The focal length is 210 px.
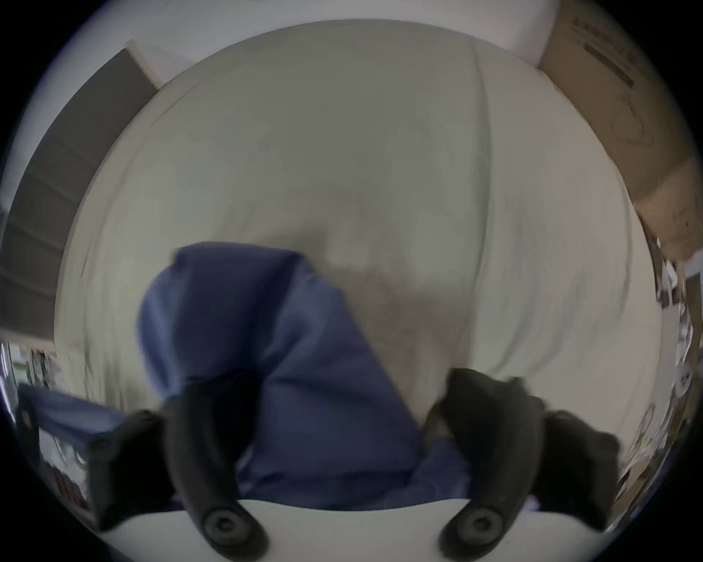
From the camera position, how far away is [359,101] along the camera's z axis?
87mm

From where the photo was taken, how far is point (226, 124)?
0.298ft

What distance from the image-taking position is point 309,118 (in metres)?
0.086

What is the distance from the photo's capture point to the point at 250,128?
8.8 centimetres

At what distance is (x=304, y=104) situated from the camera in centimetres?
8.9

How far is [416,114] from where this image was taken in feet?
0.277
